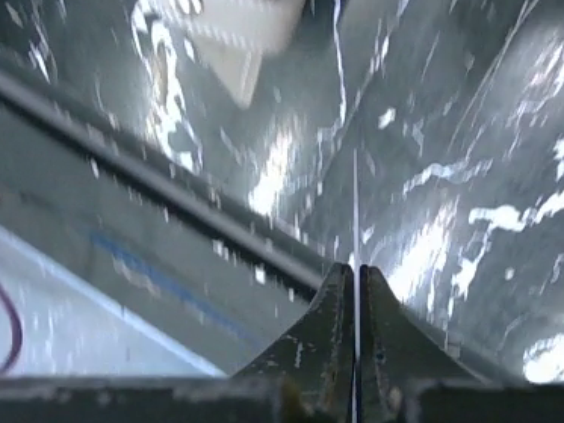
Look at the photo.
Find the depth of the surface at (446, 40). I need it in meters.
0.201 m

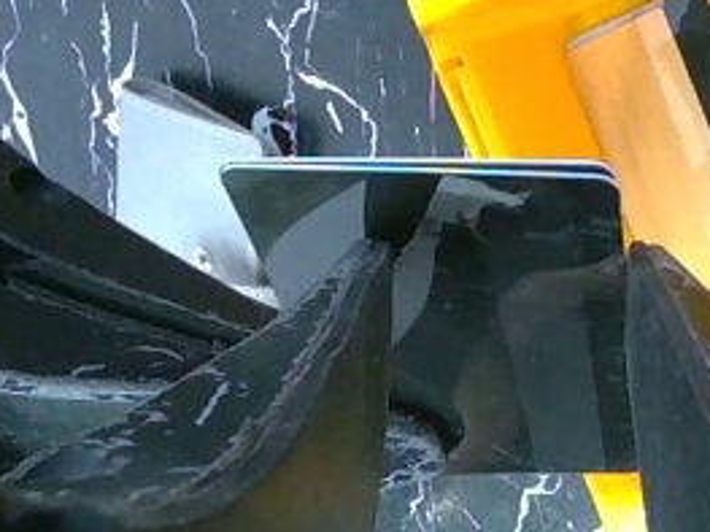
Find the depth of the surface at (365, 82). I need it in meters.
0.331 m

